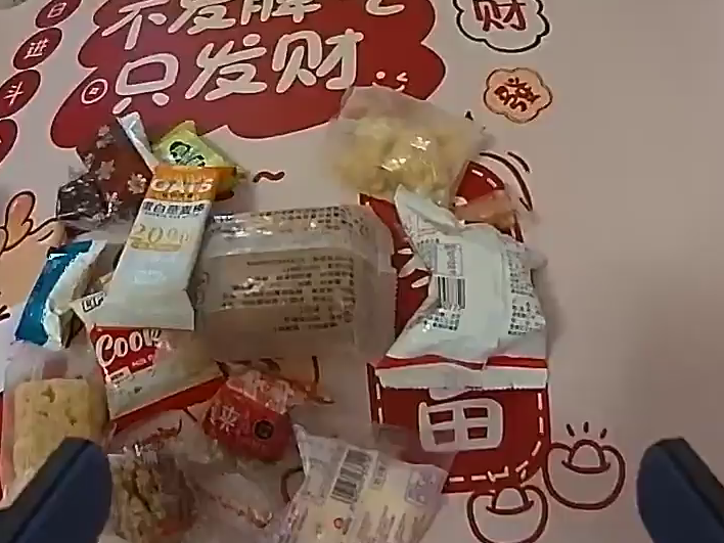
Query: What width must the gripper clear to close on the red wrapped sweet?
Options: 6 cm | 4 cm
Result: 4 cm
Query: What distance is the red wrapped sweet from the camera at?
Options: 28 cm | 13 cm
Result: 28 cm
